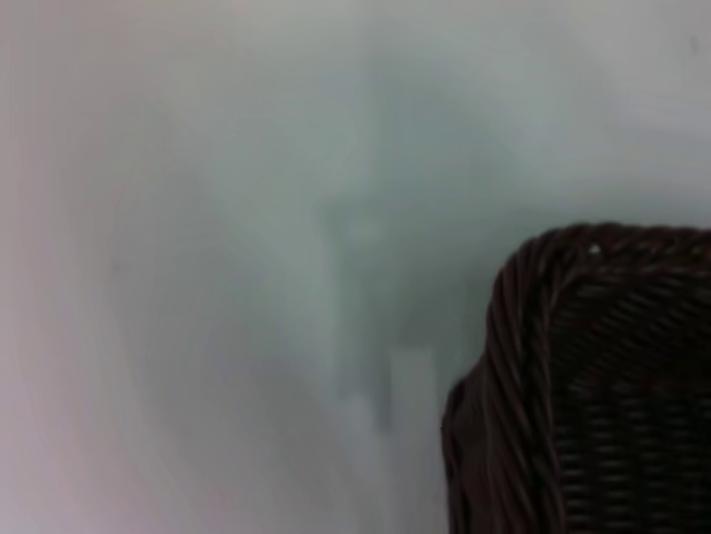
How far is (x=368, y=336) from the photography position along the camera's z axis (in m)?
0.290

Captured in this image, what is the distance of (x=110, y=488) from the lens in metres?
0.248

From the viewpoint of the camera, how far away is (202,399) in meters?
0.265

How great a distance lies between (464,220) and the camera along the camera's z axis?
321 mm

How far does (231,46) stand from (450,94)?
0.361 feet

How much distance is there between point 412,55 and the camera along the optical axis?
346mm

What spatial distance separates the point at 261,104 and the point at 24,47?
0.338ft

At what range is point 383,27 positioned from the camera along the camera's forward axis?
0.347 m

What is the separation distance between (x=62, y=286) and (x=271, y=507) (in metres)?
0.118

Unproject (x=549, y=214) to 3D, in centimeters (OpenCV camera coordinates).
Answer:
(9.9, -2.7, 33.3)

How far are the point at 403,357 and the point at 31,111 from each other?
0.188m

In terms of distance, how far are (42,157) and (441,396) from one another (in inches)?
7.63

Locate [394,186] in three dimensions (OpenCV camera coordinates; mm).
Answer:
(22, -39, 317)

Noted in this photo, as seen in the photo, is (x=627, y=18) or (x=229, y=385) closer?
(x=229, y=385)

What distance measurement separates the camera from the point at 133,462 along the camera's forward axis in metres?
0.253

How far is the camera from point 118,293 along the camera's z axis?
0.885 ft

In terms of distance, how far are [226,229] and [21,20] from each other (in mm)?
129

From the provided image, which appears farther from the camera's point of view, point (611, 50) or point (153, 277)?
point (611, 50)

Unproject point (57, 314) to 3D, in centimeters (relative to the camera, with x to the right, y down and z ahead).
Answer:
(-11.1, 1.7, 26.2)

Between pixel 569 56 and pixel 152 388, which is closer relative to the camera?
pixel 152 388

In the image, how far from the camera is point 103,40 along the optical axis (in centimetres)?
30.5
